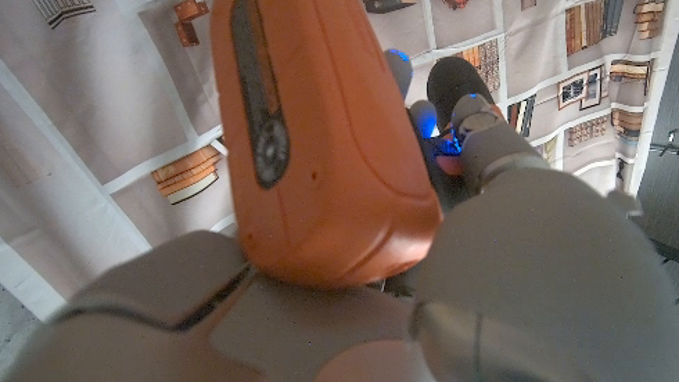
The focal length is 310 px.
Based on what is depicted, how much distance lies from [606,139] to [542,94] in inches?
13.35

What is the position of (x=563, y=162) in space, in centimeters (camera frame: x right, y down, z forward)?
(69.3, -8.2, 86.7)

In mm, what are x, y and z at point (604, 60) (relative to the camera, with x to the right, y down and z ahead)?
(772, -353, 812)

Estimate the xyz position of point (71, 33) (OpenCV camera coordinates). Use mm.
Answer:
(-374, -204, 515)

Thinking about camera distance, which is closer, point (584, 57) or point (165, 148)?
point (165, 148)

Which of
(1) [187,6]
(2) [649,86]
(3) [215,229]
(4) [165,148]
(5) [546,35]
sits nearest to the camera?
(1) [187,6]

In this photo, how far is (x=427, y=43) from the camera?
25.86 inches

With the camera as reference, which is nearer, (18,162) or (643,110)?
(18,162)

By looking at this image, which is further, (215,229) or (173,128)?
(215,229)

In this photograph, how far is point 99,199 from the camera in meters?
0.584

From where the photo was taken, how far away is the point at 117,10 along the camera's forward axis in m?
0.522

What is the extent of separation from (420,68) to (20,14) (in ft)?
2.047

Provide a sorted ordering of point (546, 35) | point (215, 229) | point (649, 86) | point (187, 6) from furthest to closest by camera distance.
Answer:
point (649, 86), point (546, 35), point (215, 229), point (187, 6)

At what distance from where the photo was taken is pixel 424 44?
65.6cm

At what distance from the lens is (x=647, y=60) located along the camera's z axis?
805 mm

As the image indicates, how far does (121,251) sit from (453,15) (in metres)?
0.785

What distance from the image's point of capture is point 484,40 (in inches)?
27.17

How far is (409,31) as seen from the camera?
2.096 ft

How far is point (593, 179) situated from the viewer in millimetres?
927

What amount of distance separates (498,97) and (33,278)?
3.249 feet

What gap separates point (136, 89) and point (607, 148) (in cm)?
124.3

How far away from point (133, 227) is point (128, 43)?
28.7 centimetres

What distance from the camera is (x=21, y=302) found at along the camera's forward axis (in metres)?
0.604
